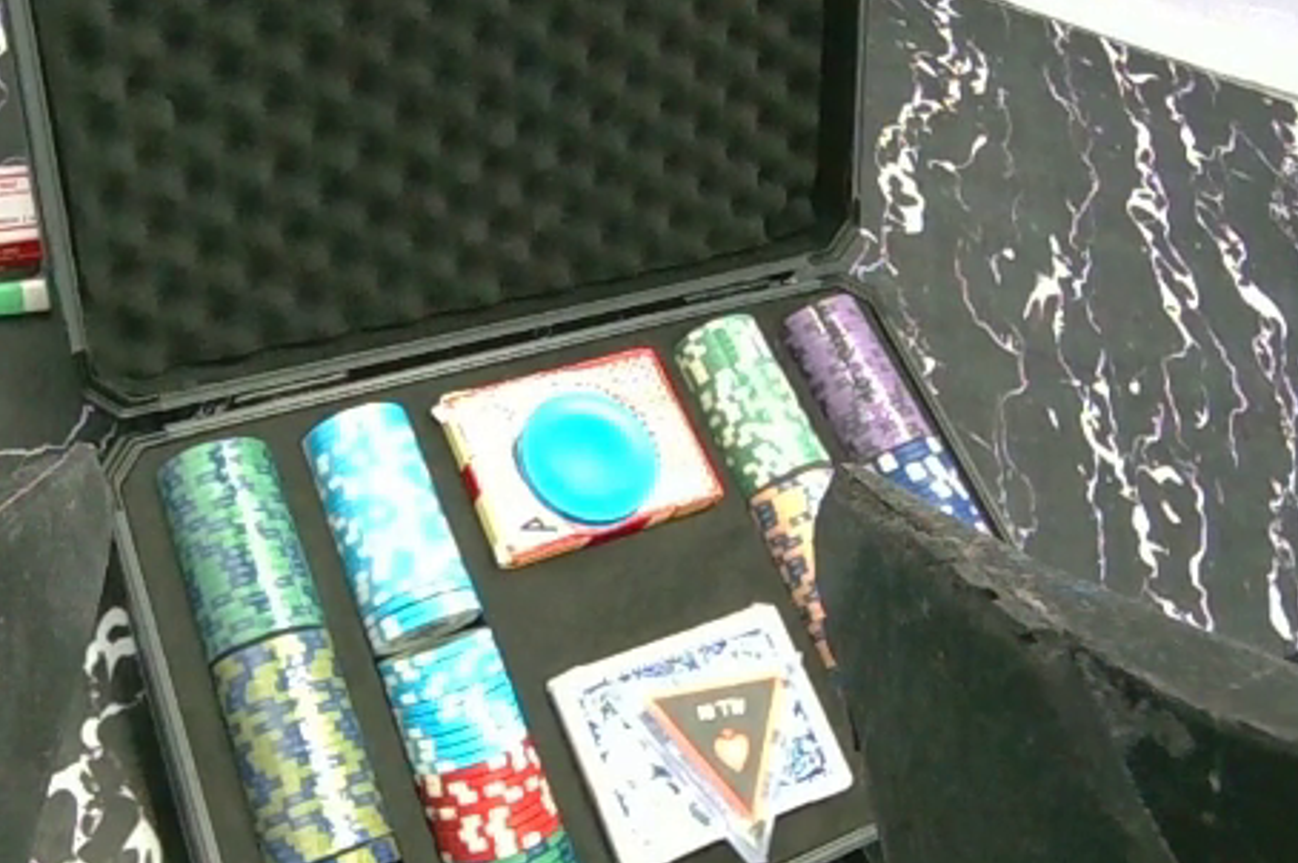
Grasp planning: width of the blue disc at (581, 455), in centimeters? 5.0
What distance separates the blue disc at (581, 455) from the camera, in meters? 0.440
